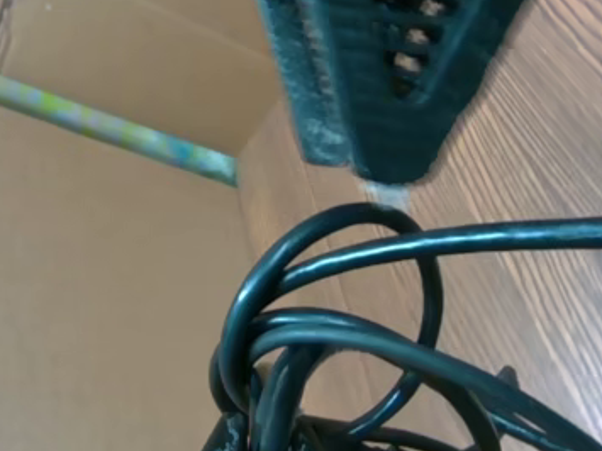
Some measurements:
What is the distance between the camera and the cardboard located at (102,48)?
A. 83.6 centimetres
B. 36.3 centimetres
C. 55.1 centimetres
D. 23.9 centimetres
A

